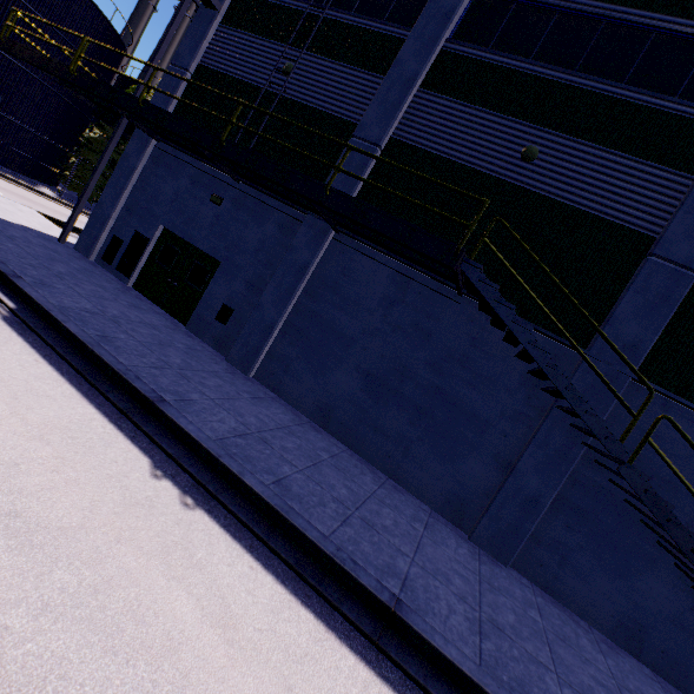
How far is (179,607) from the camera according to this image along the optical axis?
12.2 ft

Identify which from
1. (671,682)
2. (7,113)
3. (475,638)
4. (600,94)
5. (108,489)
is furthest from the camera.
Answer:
(7,113)

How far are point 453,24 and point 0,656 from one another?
1431 centimetres

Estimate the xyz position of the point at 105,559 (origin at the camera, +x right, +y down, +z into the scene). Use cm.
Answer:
(-239, 210, 377)

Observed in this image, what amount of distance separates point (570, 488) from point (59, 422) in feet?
31.4

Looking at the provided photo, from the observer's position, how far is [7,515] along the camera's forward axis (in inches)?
144

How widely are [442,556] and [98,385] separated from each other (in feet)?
22.7

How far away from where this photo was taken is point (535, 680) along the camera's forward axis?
204 inches

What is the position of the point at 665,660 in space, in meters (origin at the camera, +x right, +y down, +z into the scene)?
(6.29, 6.20, 7.38)

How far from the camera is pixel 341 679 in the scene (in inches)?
155

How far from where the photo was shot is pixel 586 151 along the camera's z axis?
8.84 m

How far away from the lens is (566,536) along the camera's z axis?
26.7 ft

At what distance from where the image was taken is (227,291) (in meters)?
11.7

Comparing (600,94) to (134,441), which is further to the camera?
(600,94)

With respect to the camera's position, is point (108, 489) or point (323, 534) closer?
point (108, 489)

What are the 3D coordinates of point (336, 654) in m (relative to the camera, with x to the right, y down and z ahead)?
(-0.11, 3.40, 4.18)

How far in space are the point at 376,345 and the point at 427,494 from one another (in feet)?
12.8

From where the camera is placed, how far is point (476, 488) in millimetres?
8829

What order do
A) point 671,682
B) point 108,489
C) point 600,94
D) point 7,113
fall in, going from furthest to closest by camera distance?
point 7,113
point 600,94
point 671,682
point 108,489

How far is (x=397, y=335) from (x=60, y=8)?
31038 millimetres

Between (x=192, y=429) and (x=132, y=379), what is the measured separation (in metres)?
1.58

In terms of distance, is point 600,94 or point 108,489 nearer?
point 108,489

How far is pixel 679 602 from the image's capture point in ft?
24.3
